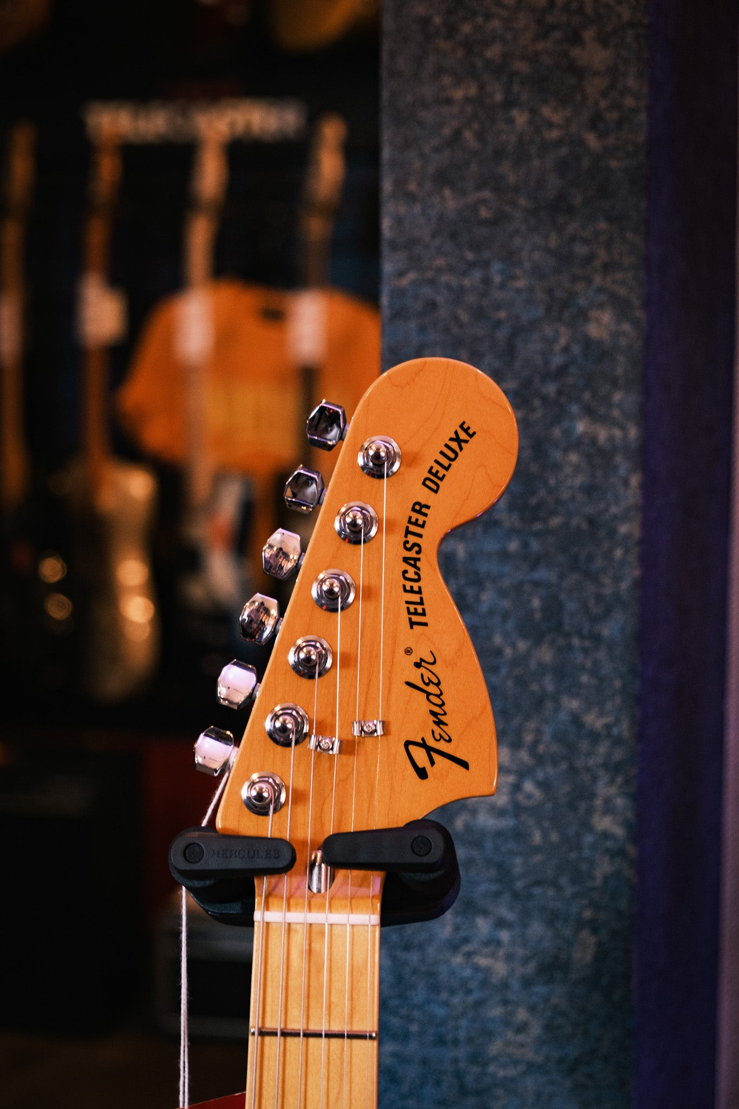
(1) Give your best guess for how wide the electric guitar headstock at [378, 615] is. (in inches) Reply in plain English.
Solution: About 2.9 in, judging by the image.
(2) Ignoring perspective, which is bigger, the fender logo decal at [437, 720] or the electric guitar headstock at [378, 615]? Reply in plain English.
Solution: The electric guitar headstock.
(3) Depth of the electric guitar headstock at [378, 615] from the viewer in inches? Reply in plain English.
Solution: Roughly 20.5 in.
(4) Next, the distance between the black guitar stand at [378, 852] and the electric guitar headstock at [378, 615]. (in inches) Reply in plain English.
Solution: I'd say 3.1 in.
